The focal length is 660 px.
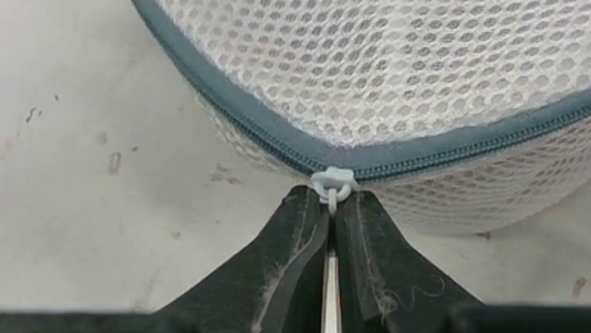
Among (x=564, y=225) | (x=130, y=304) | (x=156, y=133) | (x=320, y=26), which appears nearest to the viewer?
(x=320, y=26)

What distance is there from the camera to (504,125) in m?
0.13

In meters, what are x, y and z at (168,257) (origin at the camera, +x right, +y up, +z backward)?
(-0.056, -0.040, -0.301)

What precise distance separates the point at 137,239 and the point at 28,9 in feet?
0.53

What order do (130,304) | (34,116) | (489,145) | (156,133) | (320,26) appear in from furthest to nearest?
(34,116), (156,133), (130,304), (320,26), (489,145)

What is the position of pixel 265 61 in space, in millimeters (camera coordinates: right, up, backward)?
(-7, 24, -152)

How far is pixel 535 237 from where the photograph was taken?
252 millimetres

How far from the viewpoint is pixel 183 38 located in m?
0.15

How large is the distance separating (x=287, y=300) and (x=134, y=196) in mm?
245

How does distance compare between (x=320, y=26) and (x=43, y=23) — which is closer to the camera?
(x=320, y=26)

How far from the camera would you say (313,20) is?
0.15 m

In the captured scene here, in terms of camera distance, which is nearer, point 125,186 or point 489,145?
point 489,145

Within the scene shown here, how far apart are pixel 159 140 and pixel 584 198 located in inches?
7.58

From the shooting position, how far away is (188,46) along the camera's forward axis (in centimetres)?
15.4

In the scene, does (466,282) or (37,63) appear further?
(37,63)

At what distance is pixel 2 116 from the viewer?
35.9 centimetres

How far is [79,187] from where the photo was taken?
329 millimetres

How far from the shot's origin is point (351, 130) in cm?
14.1

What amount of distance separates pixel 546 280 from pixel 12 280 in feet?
0.79

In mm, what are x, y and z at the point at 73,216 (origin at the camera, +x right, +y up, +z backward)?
(-105, -23, -325)

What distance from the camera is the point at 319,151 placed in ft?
0.46

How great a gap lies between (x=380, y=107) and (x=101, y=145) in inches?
8.74

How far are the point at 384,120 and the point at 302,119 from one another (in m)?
0.02
